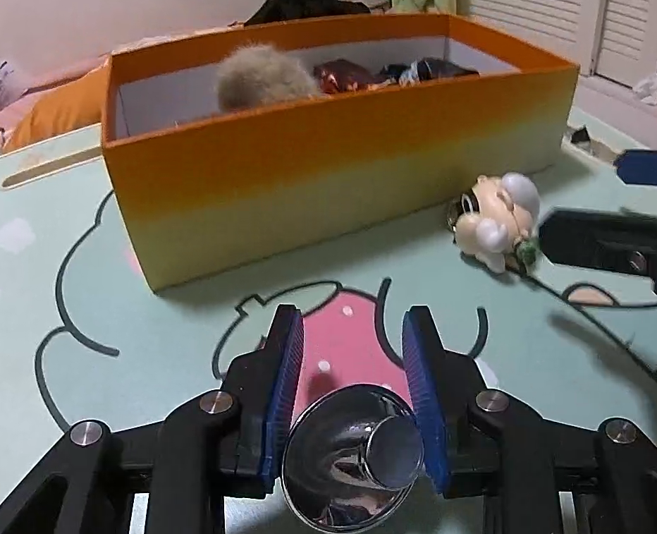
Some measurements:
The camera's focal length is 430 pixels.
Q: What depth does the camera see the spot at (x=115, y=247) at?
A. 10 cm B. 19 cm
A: B. 19 cm
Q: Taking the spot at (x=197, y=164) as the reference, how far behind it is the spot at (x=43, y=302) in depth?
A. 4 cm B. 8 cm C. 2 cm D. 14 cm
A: C. 2 cm
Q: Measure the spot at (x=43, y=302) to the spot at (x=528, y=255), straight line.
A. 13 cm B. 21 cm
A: B. 21 cm
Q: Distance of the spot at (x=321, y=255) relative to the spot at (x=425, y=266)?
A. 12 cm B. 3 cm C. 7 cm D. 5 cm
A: D. 5 cm
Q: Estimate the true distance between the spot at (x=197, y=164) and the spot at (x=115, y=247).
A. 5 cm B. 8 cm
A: B. 8 cm
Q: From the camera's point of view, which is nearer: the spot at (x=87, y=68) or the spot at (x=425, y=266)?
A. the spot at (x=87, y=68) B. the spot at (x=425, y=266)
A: B. the spot at (x=425, y=266)
